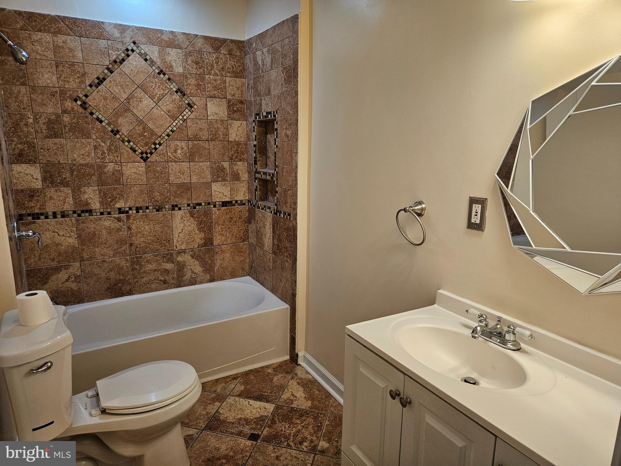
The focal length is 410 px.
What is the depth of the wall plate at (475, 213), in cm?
148.8
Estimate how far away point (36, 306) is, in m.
1.59
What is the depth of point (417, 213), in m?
1.69
